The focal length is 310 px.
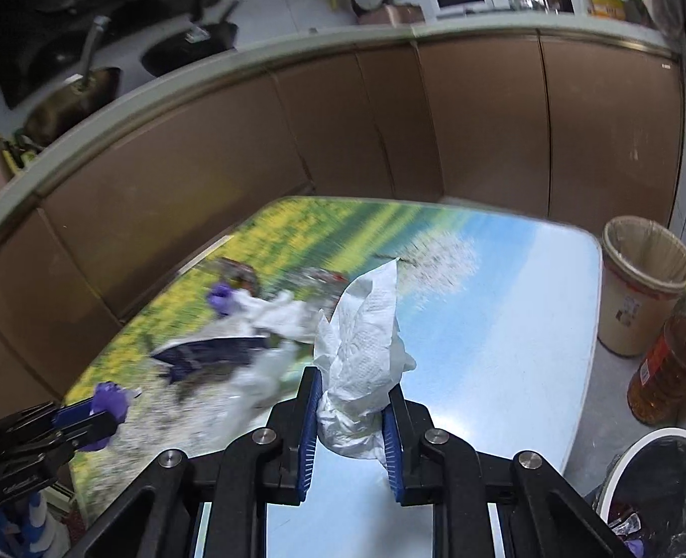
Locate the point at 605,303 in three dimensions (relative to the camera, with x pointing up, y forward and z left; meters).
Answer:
(-0.049, 0.557, -0.643)

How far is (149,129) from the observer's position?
1.542 ft

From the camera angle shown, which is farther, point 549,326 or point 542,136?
point 542,136

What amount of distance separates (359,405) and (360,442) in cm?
1.4

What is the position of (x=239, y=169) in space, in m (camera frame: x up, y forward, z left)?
(0.247, 0.637, 0.230)

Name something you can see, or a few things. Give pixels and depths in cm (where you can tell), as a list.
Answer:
- purple wrapper (109, 398): 16.3 cm
- oil bottle (668, 373)
- black liner (664, 497)
- beige bin (644, 296)
- table (517, 332): 22.7 cm

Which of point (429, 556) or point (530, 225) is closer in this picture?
point (429, 556)

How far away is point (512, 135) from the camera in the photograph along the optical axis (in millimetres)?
843

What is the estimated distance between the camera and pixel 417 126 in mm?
996

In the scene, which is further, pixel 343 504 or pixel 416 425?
pixel 343 504

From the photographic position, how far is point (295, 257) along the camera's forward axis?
0.424 meters

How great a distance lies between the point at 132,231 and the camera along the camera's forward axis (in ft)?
1.680

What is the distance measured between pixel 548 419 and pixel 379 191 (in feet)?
2.911

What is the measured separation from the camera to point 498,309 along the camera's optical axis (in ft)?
0.828

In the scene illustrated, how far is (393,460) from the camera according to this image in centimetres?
7.4

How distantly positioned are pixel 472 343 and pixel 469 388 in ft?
0.143

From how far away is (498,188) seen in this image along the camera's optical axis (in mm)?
1014

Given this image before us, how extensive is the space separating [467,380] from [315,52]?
810 mm
